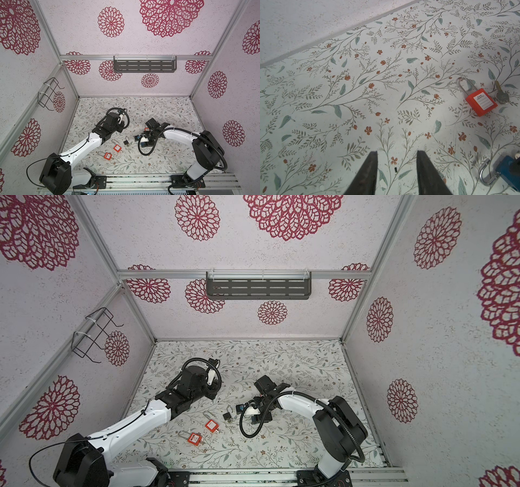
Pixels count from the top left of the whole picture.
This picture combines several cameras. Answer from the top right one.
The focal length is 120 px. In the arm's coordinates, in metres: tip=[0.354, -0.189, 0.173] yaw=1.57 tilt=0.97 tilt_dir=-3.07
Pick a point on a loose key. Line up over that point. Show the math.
Loose key: at (501, 96)
Spot straight below the gripper: (403, 158)
Gap right in the picture ≈ 0.224 m
Gap up in the picture ≈ 0.115 m
Picture right, in the arm's axes = (cos(yaw), sin(yaw)) = (cos(1.57), sin(1.57)) = (0.001, 1.000)
Picture up, in the arm's axes = (-sin(yaw), cos(yaw)) = (-1.000, 0.001)
Move = gap right * picture right + gap up * picture up = 0.224 * (0.001, 1.000) + 0.115 * (-1.000, 0.001) = (-0.115, 0.224) m
New position = tip + move = (0.354, -0.189) + (-0.115, 0.224) = (0.239, 0.035) m
Length of the move = sqrt((-0.115)^2 + 0.224^2) = 0.252 m
Already lined up (within 0.02 m)? 0.252 >= 0.02, so no
